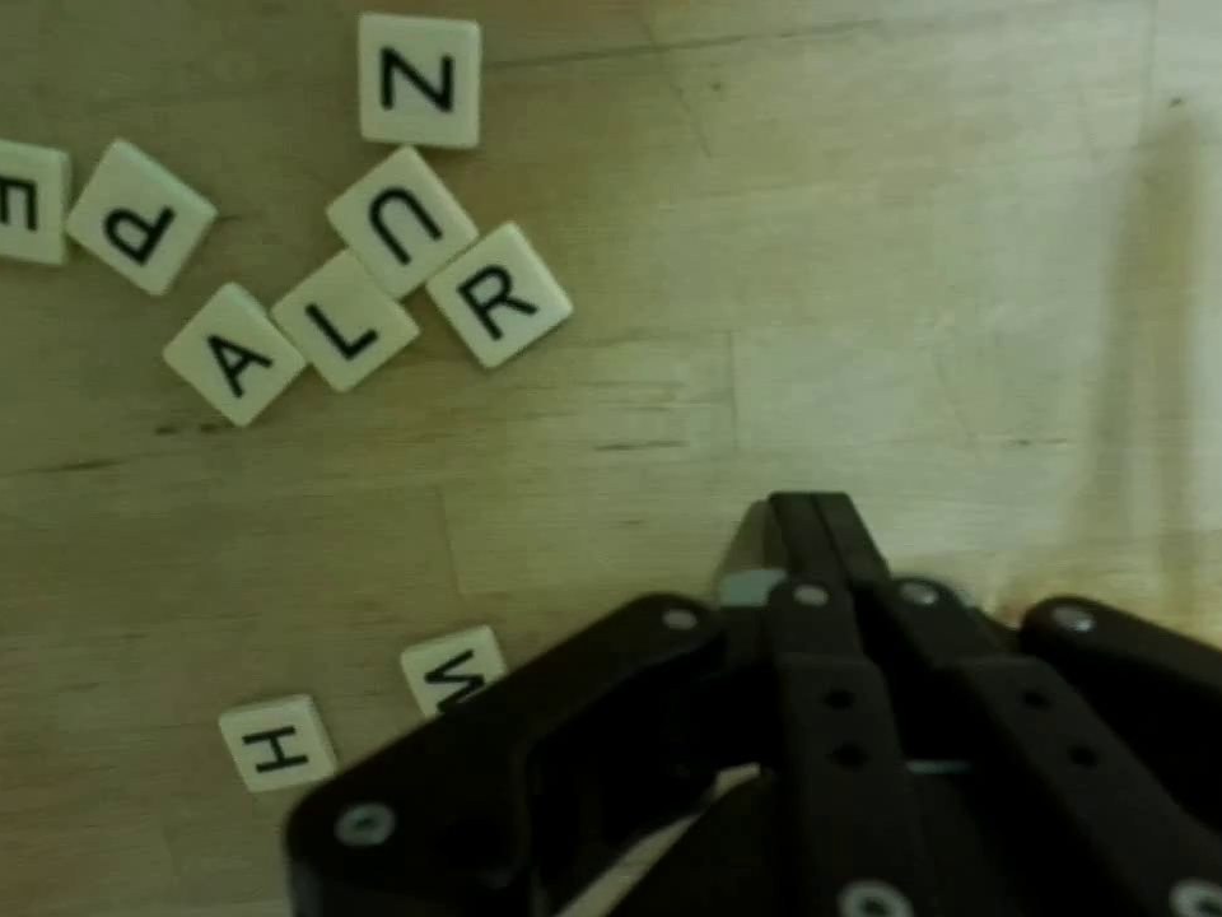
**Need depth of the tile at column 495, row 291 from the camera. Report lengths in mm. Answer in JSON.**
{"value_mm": 158}

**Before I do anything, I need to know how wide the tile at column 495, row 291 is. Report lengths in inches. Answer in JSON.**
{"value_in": 0.7}

